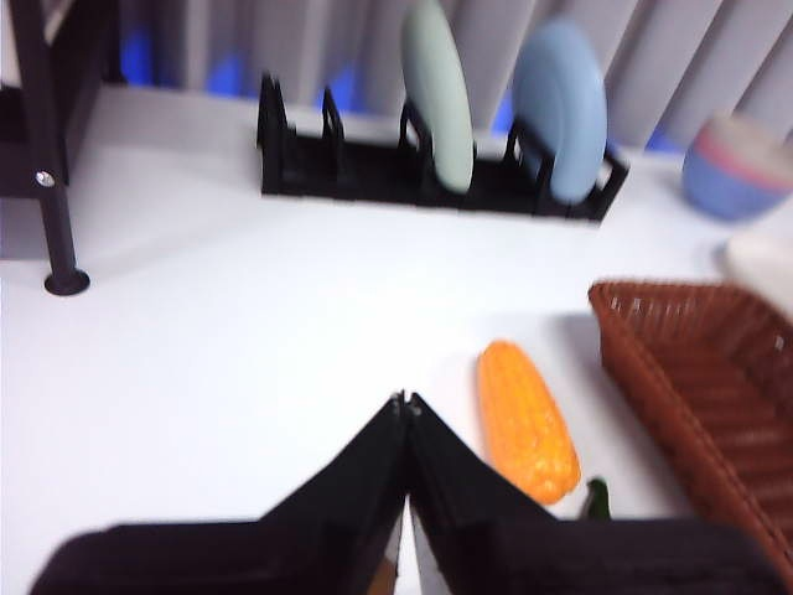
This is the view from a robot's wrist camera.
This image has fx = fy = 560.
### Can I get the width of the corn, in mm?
56 millimeters

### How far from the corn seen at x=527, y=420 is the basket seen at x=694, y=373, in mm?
213 millimeters

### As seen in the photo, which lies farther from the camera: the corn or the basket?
the basket

